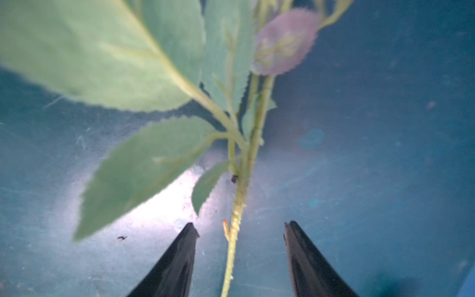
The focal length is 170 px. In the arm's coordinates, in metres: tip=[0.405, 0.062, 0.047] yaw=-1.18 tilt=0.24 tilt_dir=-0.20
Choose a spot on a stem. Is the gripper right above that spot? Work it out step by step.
Stem: at (239, 201)
Where the gripper would land: (231, 201)
Error right in the picture ≈ 0.006 m
Error up in the picture ≈ 0.000 m
Picture right, in the arm's axes = (cos(yaw), sin(yaw)) = (cos(-1.18), sin(-1.18)) = (0.381, -0.925)
Picture up, in the arm's axes = (-sin(yaw), cos(yaw)) = (0.925, 0.381)
Move = error right × picture right + error up × picture up = 0.006 × (0.381, -0.925) + 0.000 × (0.925, 0.381) = (0.002, -0.006) m
Target = tip + move = (0.405, 0.062) + (0.002, -0.006) = (0.407, 0.056) m
Length of the move = √(0.002² + (-0.006)²) = 0.006 m
Lined up (within 0.02 m)? 0.006 < 0.02, so yes
